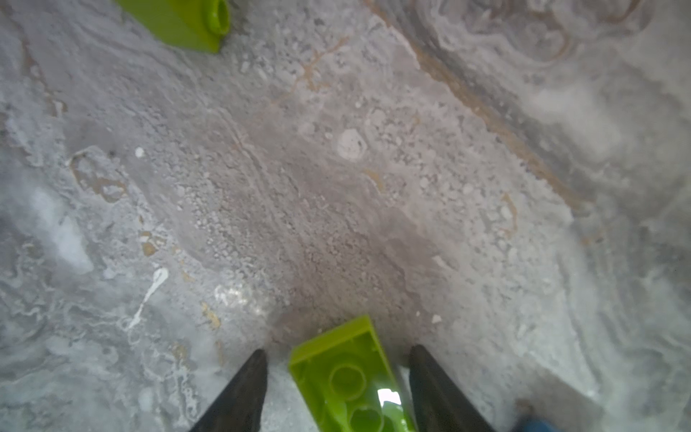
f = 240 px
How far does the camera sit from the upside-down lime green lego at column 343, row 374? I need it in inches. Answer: Roughly 3.5 inches.
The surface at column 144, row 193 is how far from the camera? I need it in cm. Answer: Roughly 8.8 centimeters.
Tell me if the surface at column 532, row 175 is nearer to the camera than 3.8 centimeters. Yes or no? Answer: No.
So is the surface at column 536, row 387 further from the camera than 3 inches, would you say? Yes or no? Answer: Yes.
